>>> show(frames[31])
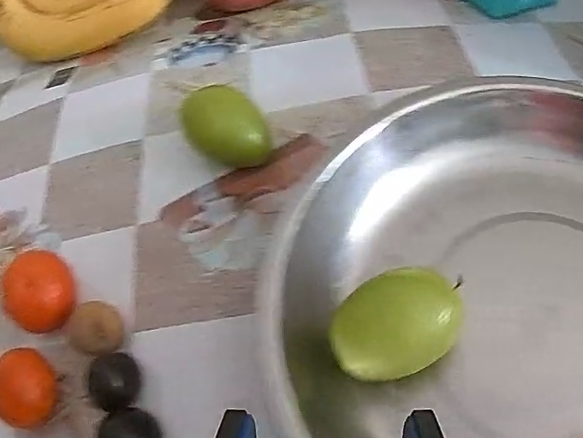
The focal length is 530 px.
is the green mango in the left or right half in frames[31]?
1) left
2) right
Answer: 2) right
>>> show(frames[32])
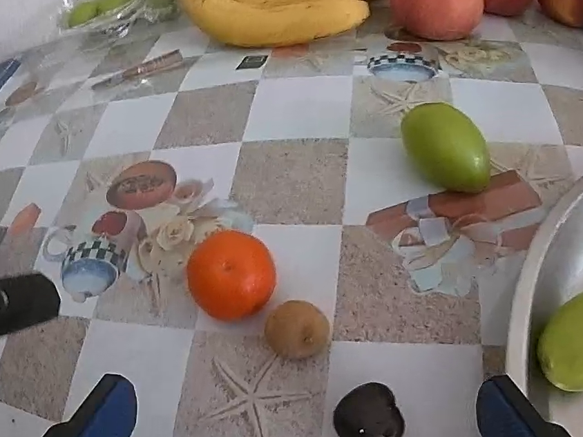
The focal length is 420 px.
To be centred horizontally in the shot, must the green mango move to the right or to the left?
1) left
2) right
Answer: 1) left
